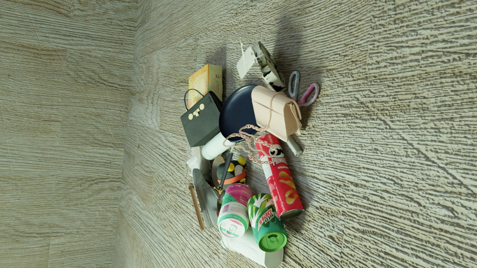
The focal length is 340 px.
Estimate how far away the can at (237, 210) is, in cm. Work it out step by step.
Edge pixels: (238, 183), (231, 237)
Actual size across the view ≈ 16.3 cm
Size in the image = √((238 − 231)² + (237 − 183)²) = 54 px
Depth = focal length × actual size ÷ size in the image = 340 × 16.3 ÷ 54 = 102.6 cm
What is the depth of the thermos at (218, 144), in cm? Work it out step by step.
Edge pixels: (203, 157), (228, 140)
Actual size across the view ≈ 10.8 cm
Size in the image = √((228 − 203)² + (157 − 140)²) = 30 px
Depth = focal length × actual size ÷ size in the image = 340 × 10.8 ÷ 30 = 122.4 cm
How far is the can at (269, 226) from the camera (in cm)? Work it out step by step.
Edge pixels: (256, 194), (275, 251)
Actual size across the view ≈ 16.1 cm
Size in the image = √((275 − 256)² + (251 − 194)²) = 60 px
Depth = focal length × actual size ÷ size in the image = 340 × 16.1 ÷ 60 = 91.2 cm
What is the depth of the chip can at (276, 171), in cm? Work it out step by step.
Edge pixels: (264, 133), (292, 217)
Actual size across the view ≈ 23.7 cm
Size in the image = √((292 − 264)² + (217 − 133)²) = 89 px
Depth = focal length × actual size ÷ size in the image = 340 × 23.7 ÷ 89 = 90.5 cm
